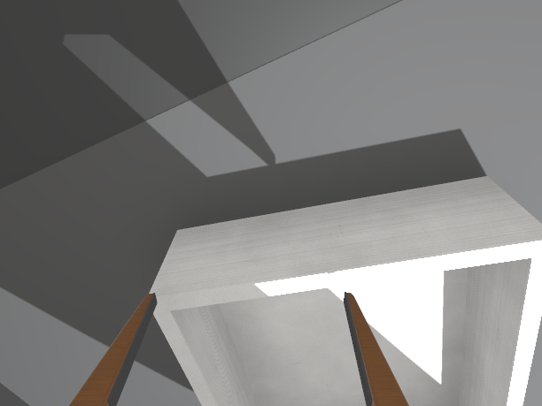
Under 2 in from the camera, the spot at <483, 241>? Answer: no
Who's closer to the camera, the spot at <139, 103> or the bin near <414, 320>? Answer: the spot at <139, 103>
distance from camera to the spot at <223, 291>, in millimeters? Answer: 146 mm
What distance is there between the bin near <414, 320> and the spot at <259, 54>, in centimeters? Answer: 17.7 cm
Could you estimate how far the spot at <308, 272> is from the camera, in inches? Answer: 5.6 in
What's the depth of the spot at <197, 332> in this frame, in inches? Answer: 7.0 in
